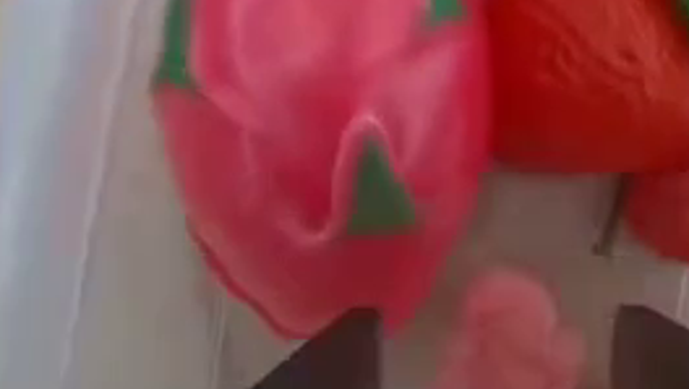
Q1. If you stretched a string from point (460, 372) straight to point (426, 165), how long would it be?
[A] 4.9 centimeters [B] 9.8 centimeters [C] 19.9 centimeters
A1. A

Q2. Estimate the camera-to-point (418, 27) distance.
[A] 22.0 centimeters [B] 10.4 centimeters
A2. B

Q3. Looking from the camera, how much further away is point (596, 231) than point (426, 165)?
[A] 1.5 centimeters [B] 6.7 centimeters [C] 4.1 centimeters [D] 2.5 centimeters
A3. C

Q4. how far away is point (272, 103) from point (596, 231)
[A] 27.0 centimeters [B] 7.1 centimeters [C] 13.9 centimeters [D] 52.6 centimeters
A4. B

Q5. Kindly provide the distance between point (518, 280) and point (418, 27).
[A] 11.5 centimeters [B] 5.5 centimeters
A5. B

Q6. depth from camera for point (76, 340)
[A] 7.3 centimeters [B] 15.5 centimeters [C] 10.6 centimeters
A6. B

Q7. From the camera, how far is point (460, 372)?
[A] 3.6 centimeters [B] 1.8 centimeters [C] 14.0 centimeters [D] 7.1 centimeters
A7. C

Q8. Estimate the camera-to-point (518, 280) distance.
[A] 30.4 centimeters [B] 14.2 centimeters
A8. B

